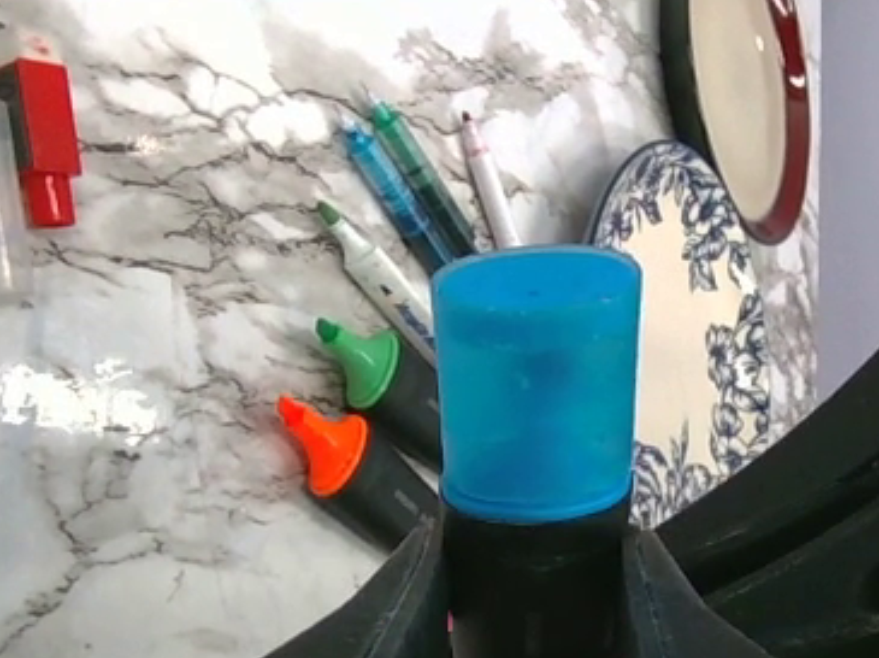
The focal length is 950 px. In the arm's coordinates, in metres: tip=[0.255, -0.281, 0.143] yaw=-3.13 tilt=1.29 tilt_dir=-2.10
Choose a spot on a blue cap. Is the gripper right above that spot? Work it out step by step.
Blue cap: pixel (538, 319)
Going straight down, the gripper lands at: (64, 548)
Error right in the image ≈ -0.027 m (measured parallel to the ground, though from here the point appears right of the landing spot)
Error up in the image ≈ 0.030 m
Image right, in the arm's axes = (cos(yaw), sin(yaw)) = (cos(-3.13), sin(-3.13)) = (-1.000, -0.012)
Image up, in the arm's axes = (-sin(yaw), cos(yaw)) = (0.012, -1.000)
Move = error right · image right + error up · image up = -0.027 · (-1.000, -0.012) + 0.030 · (0.012, -1.000) = (0.027, -0.030) m
New position = tip + move = (0.255, -0.281) + (0.027, -0.030) = (0.282, -0.311) m
Distance to move = √(0.027² + (-0.030)²) = 0.040 m
Lined up (within 0.02 m)? 0.040 ≥ 0.02, so no
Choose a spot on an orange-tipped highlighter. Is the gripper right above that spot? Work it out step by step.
Orange-tipped highlighter: pixel (362, 480)
Going straight down, the gripper lands at: (64, 548)
Error right in the image ≈ 0.079 m
Error up in the image ≈ 0.017 m
Image right, in the arm's axes = (cos(yaw), sin(yaw)) = (cos(-3.13), sin(-3.13)) = (-1.000, -0.012)
Image up, in the arm's axes = (-sin(yaw), cos(yaw)) = (0.012, -1.000)
Move = error right · image right + error up · image up = 0.079 · (-1.000, -0.012) + 0.017 · (0.012, -1.000) = (-0.079, -0.018) m
New position = tip + move = (0.255, -0.281) + (-0.079, -0.018) = (0.176, -0.299) m
Distance to move = √((-0.079)² + (-0.018)²) = 0.081 m
Lined up (within 0.02 m)? 0.081 ≥ 0.02, so no
